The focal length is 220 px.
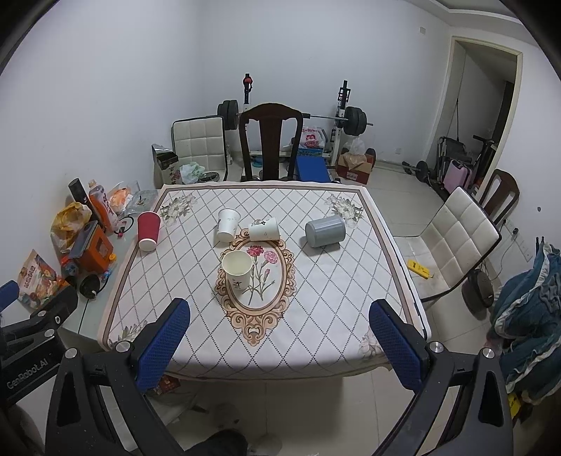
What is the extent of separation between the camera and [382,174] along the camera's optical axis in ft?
8.512

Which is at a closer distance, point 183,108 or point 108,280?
point 108,280

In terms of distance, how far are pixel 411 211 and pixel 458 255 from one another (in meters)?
1.373

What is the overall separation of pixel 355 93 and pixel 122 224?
2609mm

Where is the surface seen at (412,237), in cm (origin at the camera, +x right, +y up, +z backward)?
(83.2, 0.0, -116.0)

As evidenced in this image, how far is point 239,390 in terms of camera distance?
3.051 ft

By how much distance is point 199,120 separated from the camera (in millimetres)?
1373

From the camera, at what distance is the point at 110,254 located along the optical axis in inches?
23.91

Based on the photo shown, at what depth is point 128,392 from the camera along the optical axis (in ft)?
0.148

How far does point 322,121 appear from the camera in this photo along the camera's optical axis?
2.327 meters

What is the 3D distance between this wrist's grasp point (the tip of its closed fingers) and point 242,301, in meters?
0.446

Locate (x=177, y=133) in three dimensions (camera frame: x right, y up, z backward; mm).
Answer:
(-786, 813, -1401)

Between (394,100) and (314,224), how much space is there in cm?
259.2

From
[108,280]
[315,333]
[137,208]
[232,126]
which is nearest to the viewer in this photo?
[315,333]

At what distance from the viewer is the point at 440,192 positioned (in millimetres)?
2375

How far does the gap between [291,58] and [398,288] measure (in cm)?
237.3

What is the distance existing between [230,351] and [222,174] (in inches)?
54.83

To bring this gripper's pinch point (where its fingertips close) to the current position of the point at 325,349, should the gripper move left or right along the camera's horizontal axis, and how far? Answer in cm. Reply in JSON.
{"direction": "right", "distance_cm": 11.2}

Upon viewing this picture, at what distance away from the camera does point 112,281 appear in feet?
1.797

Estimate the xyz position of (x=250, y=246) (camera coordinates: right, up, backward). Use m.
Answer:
(-0.090, -0.028, -0.676)

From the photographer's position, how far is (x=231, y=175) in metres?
2.300

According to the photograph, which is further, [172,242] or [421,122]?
[421,122]

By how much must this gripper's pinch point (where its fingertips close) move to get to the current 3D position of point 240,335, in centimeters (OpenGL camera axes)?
(-9.5, -20.1, -35.2)

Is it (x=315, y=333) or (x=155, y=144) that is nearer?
(x=315, y=333)

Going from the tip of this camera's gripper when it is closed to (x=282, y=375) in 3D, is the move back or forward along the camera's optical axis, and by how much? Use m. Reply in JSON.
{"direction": "forward", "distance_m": 0.328}

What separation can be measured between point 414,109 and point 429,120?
1.120 ft

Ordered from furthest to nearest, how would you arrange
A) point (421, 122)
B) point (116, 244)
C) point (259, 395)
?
1. point (421, 122)
2. point (259, 395)
3. point (116, 244)
